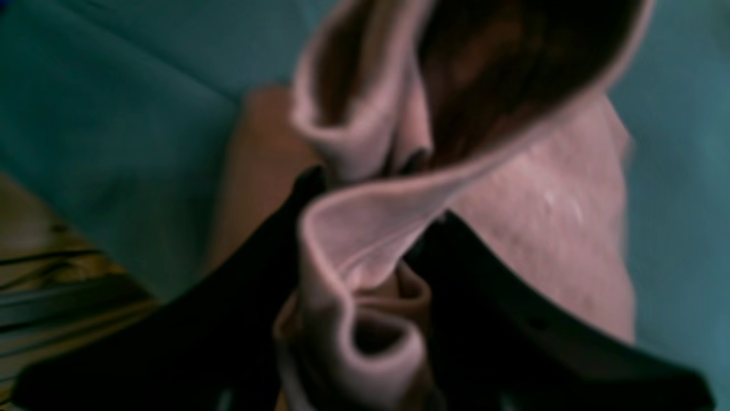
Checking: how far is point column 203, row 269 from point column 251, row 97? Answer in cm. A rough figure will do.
13 cm or so.
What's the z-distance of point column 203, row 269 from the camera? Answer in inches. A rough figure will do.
It's about 9 in away.
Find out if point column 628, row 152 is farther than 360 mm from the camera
No
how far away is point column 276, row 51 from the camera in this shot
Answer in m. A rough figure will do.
Looks like 0.21 m.
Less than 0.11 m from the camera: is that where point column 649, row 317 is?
No
